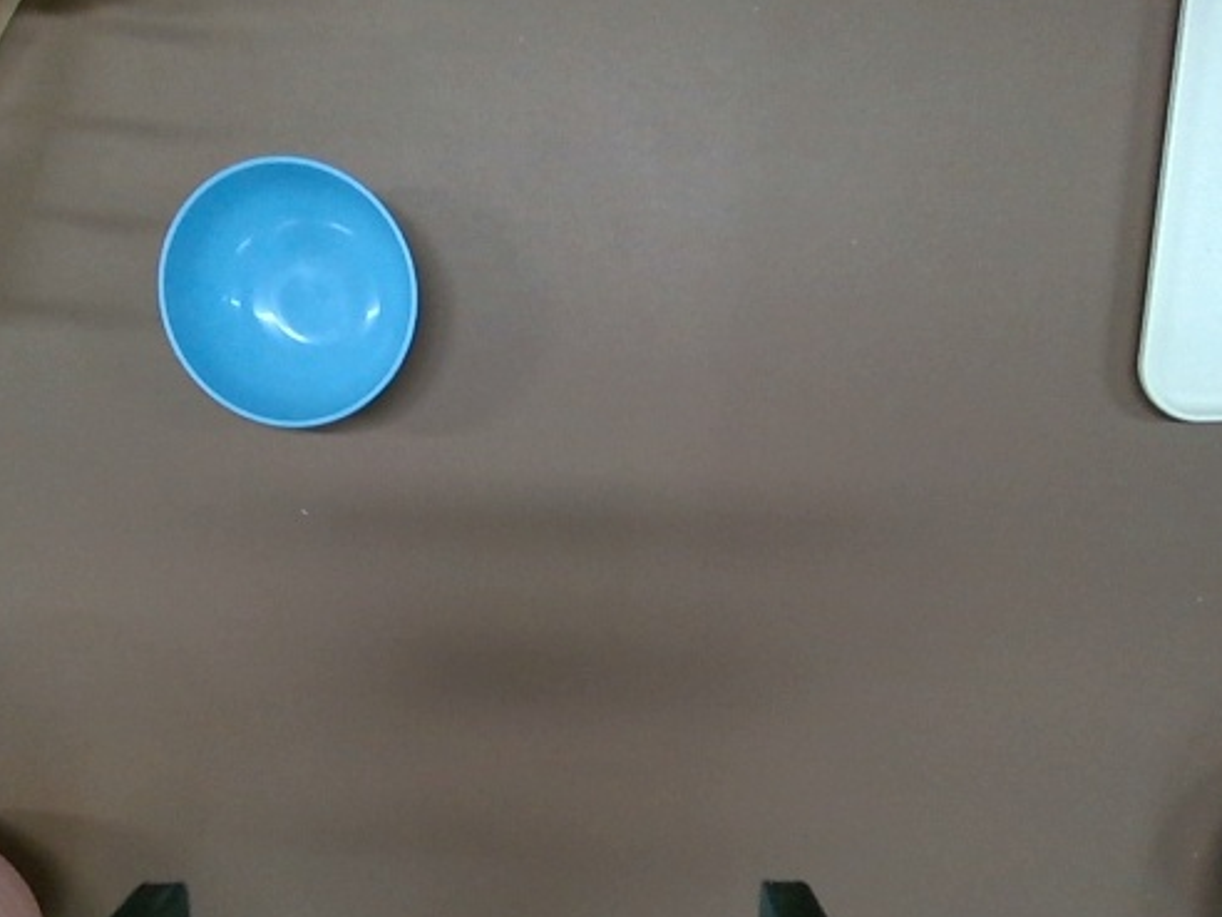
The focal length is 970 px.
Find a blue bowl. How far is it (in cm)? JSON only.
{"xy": [286, 284], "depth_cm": 53.4}
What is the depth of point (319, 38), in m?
0.516
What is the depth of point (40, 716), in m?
0.614
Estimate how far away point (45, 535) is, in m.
0.587
